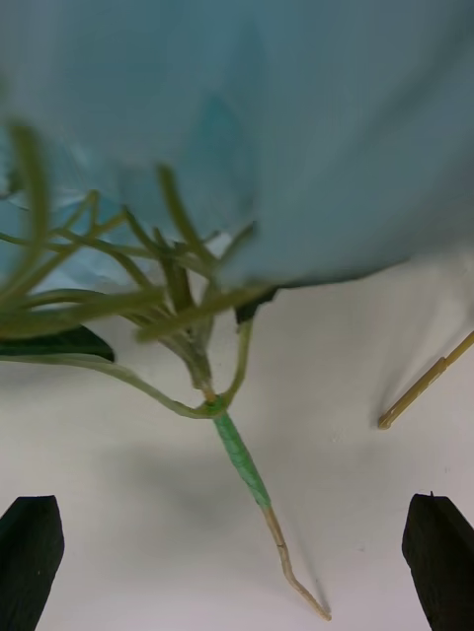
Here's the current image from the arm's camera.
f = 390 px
1. What depth would a depth sensor at the camera report for the spot at 211,362? Give it in cm. Use a full sentence.
Relative to the camera, the spot at 211,362 sits at a depth of 13.7 cm.
2. closest to cam between the spot at 209,349 and the spot at 216,493? Use a full sentence.
Between the spot at 209,349 and the spot at 216,493, the one more in the foreground is the spot at 209,349.
3. which is nearer, the spot at 65,500 or the spot at 253,277
Use a full sentence.
For the spot at 65,500 versus the spot at 253,277, closer to the camera is the spot at 253,277.
4. Which of these is closer to the viewer: the spot at 417,447 or the spot at 349,284? Use a full sentence.
Of the spot at 417,447 and the spot at 349,284, nearest the camera position is the spot at 349,284.
